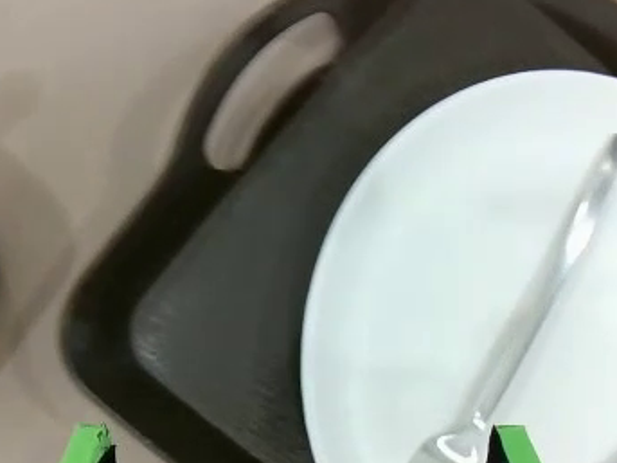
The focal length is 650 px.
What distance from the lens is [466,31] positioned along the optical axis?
300mm

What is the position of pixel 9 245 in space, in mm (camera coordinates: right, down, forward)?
(-131, 5, 267)

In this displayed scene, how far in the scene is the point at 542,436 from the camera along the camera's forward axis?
26.7 centimetres

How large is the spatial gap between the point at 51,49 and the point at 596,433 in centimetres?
30.9

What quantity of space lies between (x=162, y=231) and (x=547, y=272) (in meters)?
0.170

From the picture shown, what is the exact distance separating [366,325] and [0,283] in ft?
0.520

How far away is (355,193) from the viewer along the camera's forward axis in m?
0.262

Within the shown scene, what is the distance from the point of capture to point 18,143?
275 mm

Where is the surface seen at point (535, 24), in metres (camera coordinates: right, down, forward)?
(0.113, -0.105, 0.305)

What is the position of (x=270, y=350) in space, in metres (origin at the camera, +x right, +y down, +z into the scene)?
(-0.016, 0.049, 0.268)

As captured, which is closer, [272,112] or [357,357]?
[357,357]

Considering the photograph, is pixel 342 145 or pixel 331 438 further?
pixel 342 145

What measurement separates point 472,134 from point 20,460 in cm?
24.2

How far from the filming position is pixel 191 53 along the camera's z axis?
28.8 centimetres

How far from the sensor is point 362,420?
0.841 feet

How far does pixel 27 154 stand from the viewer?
0.900 ft

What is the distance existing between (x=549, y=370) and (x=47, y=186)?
23.7cm

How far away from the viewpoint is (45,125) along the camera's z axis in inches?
10.91

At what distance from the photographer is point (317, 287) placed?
0.844ft

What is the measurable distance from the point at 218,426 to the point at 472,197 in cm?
14.5
